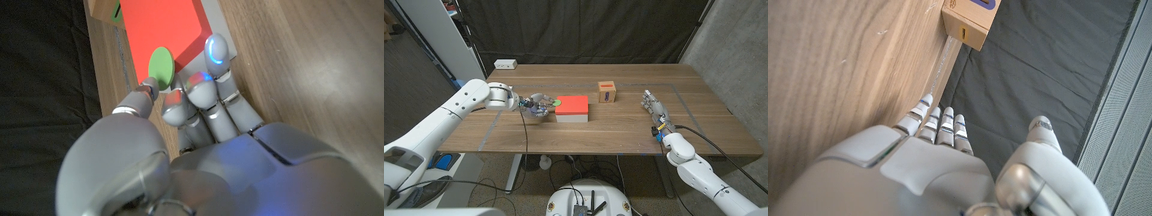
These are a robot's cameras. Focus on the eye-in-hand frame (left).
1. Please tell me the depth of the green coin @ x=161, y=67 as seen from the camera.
15.0 cm
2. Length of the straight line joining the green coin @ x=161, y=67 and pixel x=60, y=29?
69.2 cm
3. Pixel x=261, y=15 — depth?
15.4 cm
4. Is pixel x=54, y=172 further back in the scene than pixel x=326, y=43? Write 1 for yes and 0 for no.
1
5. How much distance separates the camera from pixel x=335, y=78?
12.0 cm
